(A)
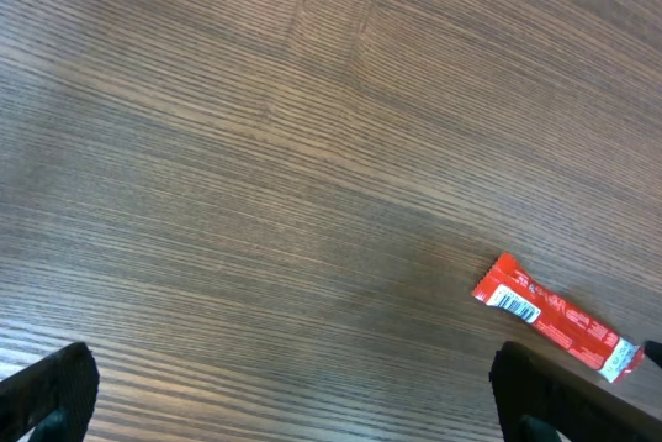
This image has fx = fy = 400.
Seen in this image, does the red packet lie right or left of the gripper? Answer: right
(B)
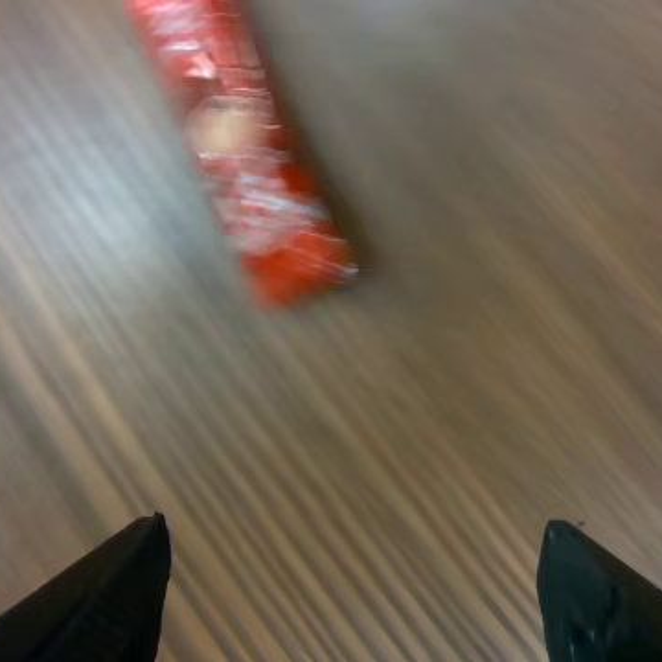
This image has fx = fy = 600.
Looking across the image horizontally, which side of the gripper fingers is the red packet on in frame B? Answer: left
